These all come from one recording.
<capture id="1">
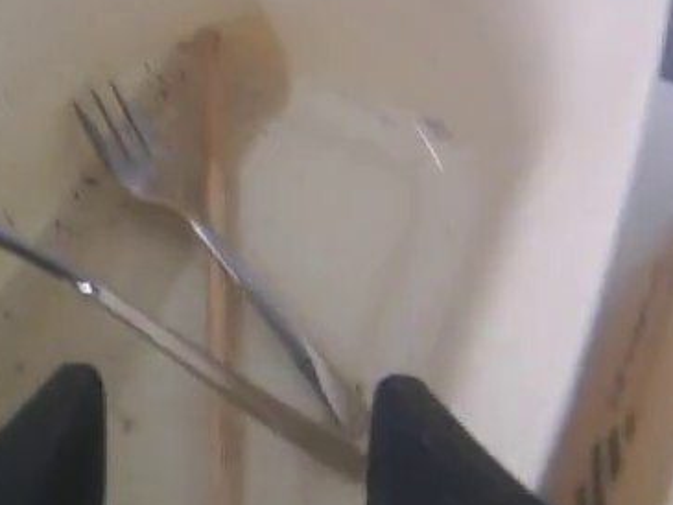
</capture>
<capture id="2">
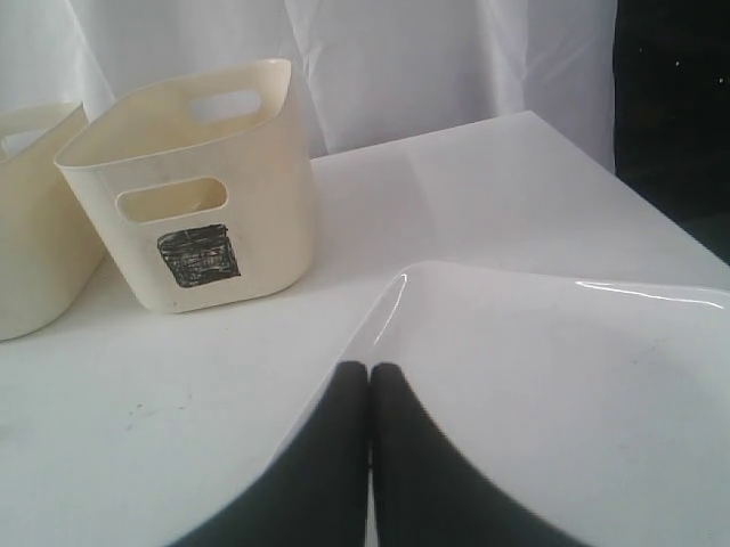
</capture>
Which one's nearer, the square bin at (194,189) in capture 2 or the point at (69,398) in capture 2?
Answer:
Between the square bin at (194,189) in capture 2 and the point at (69,398) in capture 2, the one more in the foreground is the point at (69,398) in capture 2.
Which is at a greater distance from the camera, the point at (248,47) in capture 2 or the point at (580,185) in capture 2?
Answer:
Measured from the camera, the farther of the point at (248,47) in capture 2 and the point at (580,185) in capture 2 is the point at (248,47) in capture 2.
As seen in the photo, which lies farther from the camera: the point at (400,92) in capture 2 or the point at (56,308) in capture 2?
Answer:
In terms of distance to the camera, between the point at (400,92) in capture 2 and the point at (56,308) in capture 2 the larger belongs to the point at (400,92) in capture 2.
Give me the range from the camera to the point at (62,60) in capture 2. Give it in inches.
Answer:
The point at (62,60) in capture 2 lies at roughly 27.8 in from the camera.
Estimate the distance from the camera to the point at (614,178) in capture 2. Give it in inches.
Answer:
The point at (614,178) in capture 2 is at a depth of 22.5 in.
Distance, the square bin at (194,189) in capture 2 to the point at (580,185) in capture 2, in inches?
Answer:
Taking depth into account, the square bin at (194,189) in capture 2 and the point at (580,185) in capture 2 are 14.9 in apart.
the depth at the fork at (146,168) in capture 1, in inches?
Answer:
The fork at (146,168) in capture 1 has a depth from the camera of 14.5 in.
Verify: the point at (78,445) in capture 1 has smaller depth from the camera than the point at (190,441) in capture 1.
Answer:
Yes.
